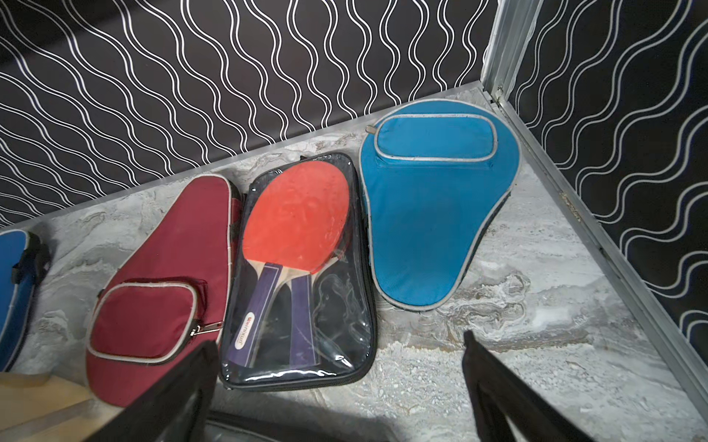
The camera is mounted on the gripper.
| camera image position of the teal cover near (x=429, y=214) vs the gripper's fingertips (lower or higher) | higher |
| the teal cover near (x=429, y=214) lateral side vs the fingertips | right |
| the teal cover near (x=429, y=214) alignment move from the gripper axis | 9.2 centimetres to the right, 3.4 centimetres down |
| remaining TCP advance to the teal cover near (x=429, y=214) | 19.1 centimetres |
